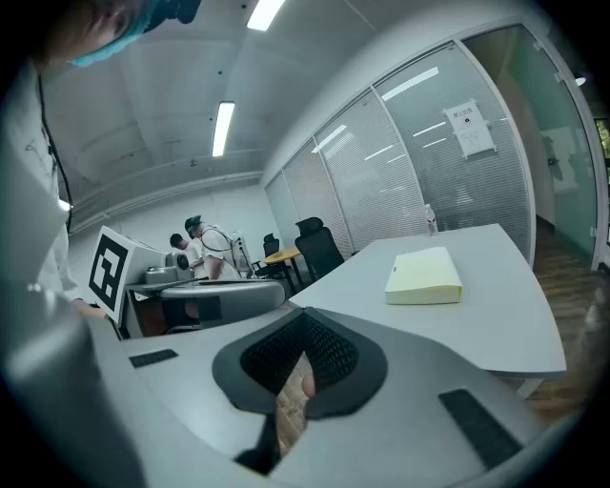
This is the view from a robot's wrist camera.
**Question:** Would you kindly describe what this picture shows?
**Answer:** A wide-angle view of an office shows a grey gripper device in front, a white table with a yellow box-like item and a bottle, black chairs, glass partitions and people in the background.

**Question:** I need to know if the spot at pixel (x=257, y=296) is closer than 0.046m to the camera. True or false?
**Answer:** false

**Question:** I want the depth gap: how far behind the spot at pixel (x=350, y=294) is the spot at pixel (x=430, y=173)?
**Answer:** 0.452m

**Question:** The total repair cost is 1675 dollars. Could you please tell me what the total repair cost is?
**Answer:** The total repair cost is 1675 dollars.

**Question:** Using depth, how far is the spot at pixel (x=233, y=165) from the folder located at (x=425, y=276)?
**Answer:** 3.866m

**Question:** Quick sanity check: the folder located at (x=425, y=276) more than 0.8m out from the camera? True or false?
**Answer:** false

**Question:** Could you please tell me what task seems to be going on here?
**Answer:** Using a gripper device in an office

